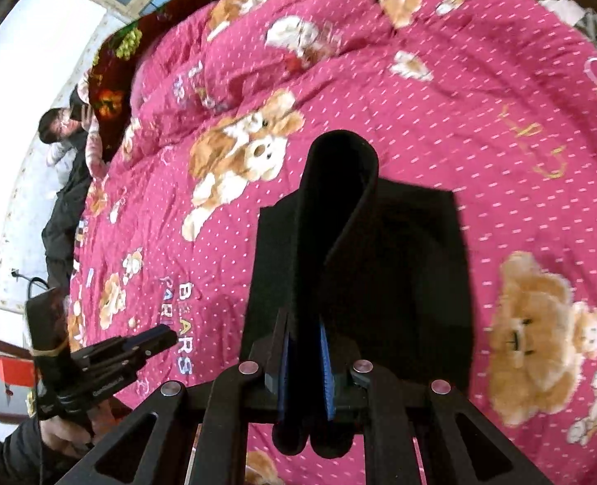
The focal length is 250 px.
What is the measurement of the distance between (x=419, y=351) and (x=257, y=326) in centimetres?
17.5

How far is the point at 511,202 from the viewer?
0.569 ft

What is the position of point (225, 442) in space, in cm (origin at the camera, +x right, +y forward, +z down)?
(-1.8, 4.5, 4.7)

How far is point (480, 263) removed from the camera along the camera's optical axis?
17.8 cm

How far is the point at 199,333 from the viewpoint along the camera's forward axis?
32.9 cm

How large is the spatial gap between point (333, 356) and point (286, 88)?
38.0 cm

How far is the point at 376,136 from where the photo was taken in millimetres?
259

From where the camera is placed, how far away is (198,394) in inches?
2.64

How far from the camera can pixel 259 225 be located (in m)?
0.301

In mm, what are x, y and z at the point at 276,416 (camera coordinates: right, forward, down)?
(-7, 62, 52)

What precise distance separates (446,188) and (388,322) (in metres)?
0.137

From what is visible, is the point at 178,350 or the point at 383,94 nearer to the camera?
the point at 383,94

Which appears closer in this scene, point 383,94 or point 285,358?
point 285,358

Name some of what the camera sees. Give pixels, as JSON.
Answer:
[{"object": "black fabric pants", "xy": [357, 265]}, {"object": "seated person", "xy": [77, 176]}]

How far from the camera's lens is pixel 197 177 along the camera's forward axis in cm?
41.5

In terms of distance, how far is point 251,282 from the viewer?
29.3cm

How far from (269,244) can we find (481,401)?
0.271 m

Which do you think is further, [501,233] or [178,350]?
[178,350]
